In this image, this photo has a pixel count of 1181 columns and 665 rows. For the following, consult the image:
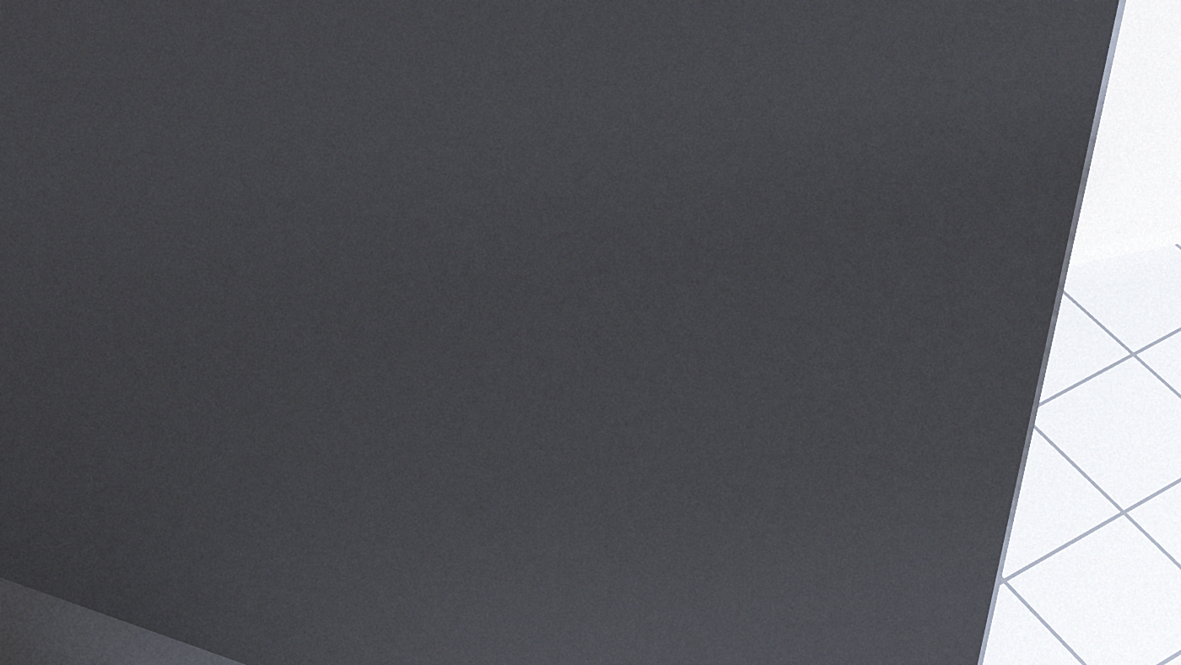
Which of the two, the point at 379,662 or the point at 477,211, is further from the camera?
the point at 379,662

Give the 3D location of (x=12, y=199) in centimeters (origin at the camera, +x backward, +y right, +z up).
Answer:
(-34.0, -9.2, 2.1)

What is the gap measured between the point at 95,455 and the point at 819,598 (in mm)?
137

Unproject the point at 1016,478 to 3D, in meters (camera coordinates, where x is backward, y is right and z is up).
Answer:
(-0.294, 0.058, -0.020)

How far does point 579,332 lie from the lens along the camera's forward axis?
308 millimetres

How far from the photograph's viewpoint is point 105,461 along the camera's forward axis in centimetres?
38.5

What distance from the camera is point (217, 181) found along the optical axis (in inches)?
12.48

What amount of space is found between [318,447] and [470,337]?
0.049m

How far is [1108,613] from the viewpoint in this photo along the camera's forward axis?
21.19 inches

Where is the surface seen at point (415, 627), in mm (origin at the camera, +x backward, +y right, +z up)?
(-383, -31, -53)

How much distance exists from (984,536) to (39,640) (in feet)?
0.966

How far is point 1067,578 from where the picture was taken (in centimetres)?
54.6

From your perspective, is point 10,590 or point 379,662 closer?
point 379,662

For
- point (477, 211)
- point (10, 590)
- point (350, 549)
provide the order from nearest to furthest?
point (477, 211) → point (350, 549) → point (10, 590)

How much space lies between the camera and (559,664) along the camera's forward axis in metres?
0.372

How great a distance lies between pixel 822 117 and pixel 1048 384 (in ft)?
1.136

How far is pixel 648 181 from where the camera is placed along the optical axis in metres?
0.282

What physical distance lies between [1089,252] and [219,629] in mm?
312

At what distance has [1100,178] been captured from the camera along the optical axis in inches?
25.18

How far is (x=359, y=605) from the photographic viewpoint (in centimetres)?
38.5

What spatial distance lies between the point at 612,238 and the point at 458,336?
38mm

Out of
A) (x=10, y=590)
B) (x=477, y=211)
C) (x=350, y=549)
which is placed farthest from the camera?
(x=10, y=590)
